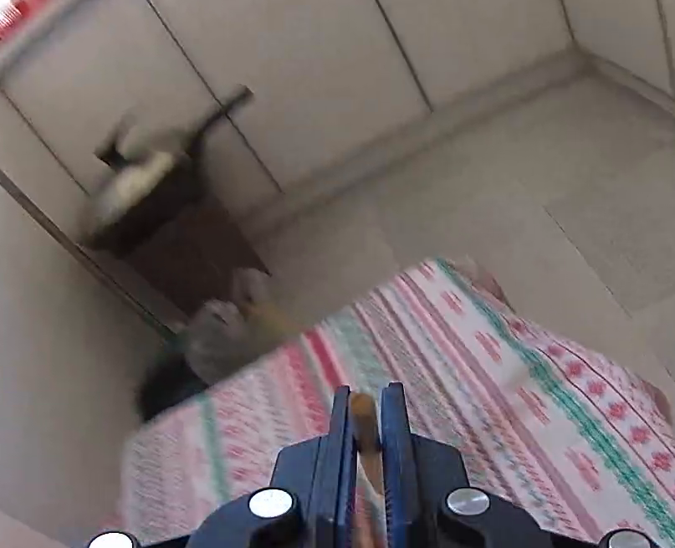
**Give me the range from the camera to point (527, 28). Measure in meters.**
I'd estimate 1.04 meters.

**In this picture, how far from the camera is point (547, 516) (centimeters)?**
Somewhere near 32 centimeters.

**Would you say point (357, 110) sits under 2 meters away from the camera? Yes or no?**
yes

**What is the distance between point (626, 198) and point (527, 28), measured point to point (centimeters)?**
Around 50 centimeters.

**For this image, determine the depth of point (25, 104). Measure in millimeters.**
Roughly 980 millimeters.

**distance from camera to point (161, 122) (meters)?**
Point (161, 122) sits about 1.07 meters away.

